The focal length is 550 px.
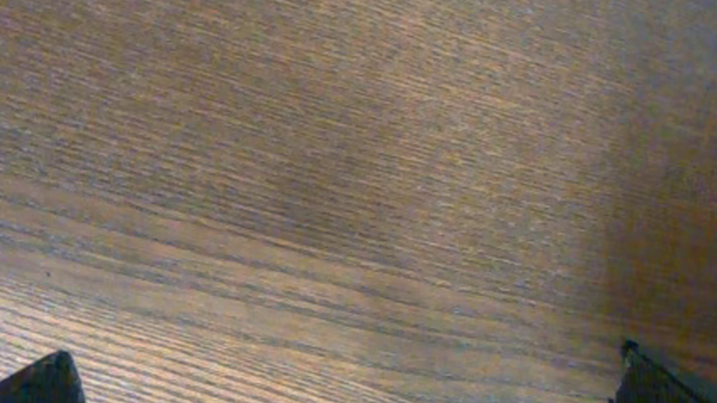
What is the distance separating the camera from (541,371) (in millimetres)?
167

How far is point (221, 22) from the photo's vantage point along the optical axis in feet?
0.591

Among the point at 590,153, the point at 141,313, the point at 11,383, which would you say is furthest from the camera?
the point at 590,153

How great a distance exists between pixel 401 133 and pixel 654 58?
95 millimetres

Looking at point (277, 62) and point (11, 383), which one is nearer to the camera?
point (11, 383)

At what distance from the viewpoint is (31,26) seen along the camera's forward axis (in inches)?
6.86

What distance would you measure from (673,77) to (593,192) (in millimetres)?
54

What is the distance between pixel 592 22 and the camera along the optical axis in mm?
192

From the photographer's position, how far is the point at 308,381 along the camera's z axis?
0.528 feet

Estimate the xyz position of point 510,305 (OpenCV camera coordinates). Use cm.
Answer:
(4.7, 3.2, 17.0)

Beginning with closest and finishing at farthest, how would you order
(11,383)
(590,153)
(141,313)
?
(11,383) < (141,313) < (590,153)

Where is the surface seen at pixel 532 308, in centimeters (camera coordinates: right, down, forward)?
(5.3, 3.3, 17.0)

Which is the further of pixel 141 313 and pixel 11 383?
pixel 141 313

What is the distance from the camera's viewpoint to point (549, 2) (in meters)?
0.192

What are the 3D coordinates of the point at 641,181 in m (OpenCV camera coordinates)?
(0.093, -0.007, 0.182)

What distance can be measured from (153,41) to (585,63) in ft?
0.477

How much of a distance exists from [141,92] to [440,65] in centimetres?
9.7

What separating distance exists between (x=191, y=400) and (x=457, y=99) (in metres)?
0.123

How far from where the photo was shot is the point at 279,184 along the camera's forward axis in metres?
0.171

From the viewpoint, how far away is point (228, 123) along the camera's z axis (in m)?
0.174

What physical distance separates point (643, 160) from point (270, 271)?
0.127 m

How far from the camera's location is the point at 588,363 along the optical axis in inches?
6.64
